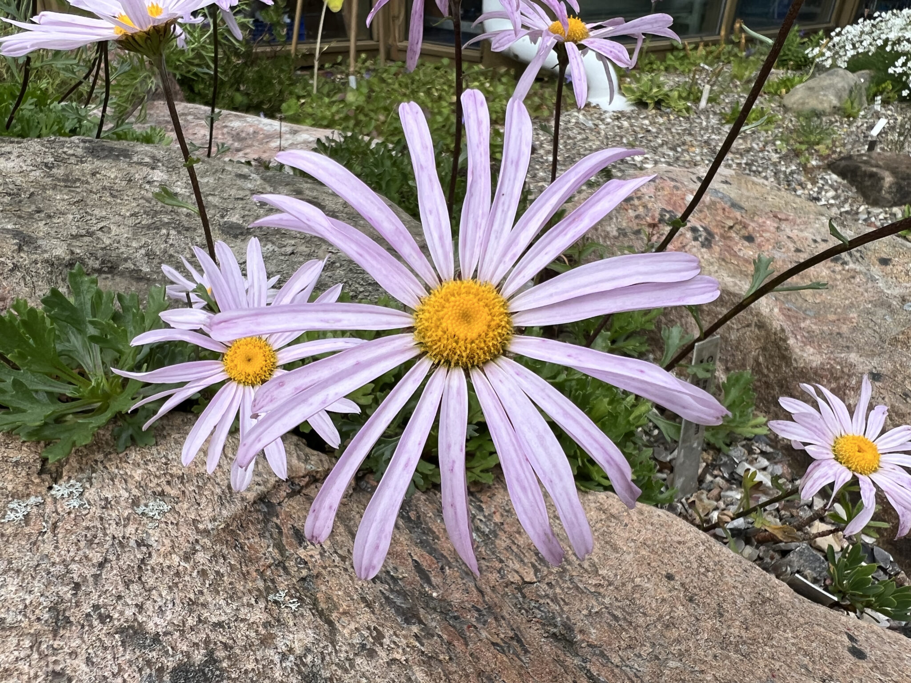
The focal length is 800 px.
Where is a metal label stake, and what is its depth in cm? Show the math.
Position in the image: (691, 429)
Opposite edges: (682, 496), (710, 338)
Size in the image = sqrt((710 - 682)^2 + (496 - 338)^2) = 160 px
Real size: about 5.4 cm
Distance = focal length * real size / size in the image = 800 * 5.4 / 160 = 27.0 cm
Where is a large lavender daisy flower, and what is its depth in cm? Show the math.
Position in the image: (470, 334)
Opposite edges: (306, 531), (634, 152)
Size in the image = sqrt((634 - 306)^2 + (531 - 152)^2) = 501 px
Real size: about 8.0 cm
Distance = focal length * real size / size in the image = 800 * 8.0 / 501 = 12.8 cm
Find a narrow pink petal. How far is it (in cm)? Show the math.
Position in the image: (396, 482)
Opposite edges: (358, 576), (442, 367)
Size in the image = sqrt((442 - 358)^2 + (576 - 367)^2) = 225 px
Real size: about 3.5 cm
Distance = focal length * real size / size in the image = 800 * 3.5 / 225 = 12.4 cm
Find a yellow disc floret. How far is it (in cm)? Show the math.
Position in the image: (463, 323)
Opposite edges: (414, 326), (511, 321)
Size in the image = sqrt((511 - 414)^2 + (326 - 321)^2) = 97 px
Real size: about 1.7 cm
Distance = focal length * real size / size in the image = 800 * 1.7 / 97 = 14.0 cm
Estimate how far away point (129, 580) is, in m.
0.156
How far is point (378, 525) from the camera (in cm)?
12.1
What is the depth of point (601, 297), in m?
0.126
